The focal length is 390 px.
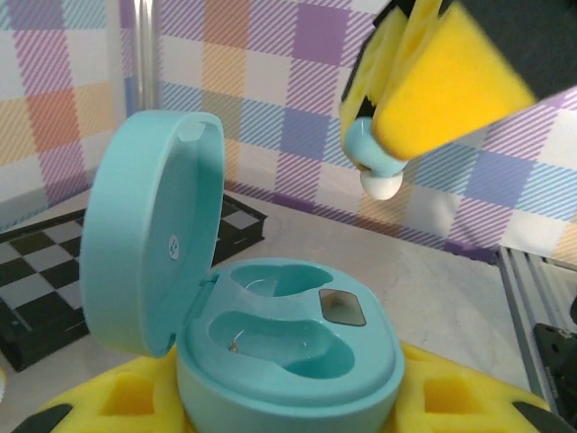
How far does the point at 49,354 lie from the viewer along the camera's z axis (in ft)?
1.24

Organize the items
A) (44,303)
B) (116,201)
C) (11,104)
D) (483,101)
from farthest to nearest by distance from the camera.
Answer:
1. (11,104)
2. (44,303)
3. (483,101)
4. (116,201)

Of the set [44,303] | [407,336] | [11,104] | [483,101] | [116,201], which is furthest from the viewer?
[11,104]

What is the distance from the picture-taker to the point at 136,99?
2.578 feet

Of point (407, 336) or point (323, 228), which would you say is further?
point (323, 228)

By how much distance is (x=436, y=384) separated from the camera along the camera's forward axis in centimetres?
6.7

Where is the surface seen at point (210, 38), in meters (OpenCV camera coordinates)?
(-0.146, -0.332, 0.719)

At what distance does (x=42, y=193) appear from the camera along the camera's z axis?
0.63 m

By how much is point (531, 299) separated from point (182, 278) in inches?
24.86

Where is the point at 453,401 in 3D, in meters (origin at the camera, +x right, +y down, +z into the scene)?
(0.029, 0.032, 0.067)

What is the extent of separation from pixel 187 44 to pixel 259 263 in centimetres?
75.3

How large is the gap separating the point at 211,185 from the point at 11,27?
0.60m

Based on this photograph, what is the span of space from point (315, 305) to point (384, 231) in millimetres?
717

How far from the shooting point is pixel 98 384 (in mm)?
64

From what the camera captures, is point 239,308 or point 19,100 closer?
point 239,308

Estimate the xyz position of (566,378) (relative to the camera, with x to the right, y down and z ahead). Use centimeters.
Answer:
(30.8, 17.9, 42.6)

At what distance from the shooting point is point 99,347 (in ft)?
1.30

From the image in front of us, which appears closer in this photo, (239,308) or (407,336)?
(239,308)

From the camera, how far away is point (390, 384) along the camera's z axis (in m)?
0.06

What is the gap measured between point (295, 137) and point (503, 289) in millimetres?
442

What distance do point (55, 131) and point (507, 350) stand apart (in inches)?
28.81

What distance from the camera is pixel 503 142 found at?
637 millimetres

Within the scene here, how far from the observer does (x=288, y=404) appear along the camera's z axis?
51 millimetres
